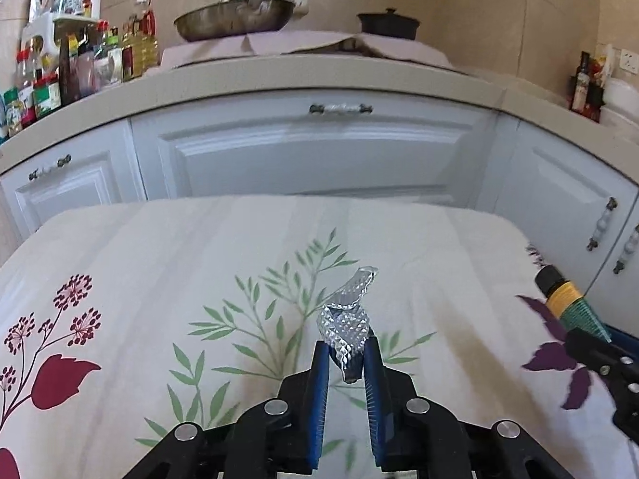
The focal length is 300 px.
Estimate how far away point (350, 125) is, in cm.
51.6
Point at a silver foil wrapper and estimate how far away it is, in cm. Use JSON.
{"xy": [343, 319], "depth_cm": 13.8}
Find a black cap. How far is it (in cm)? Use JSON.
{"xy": [549, 278], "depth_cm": 15.9}
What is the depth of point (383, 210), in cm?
33.6
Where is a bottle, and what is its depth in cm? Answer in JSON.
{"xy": [567, 304], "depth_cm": 14.1}
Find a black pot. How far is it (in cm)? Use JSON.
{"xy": [385, 24], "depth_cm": 57.6}
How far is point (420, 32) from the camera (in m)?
0.818
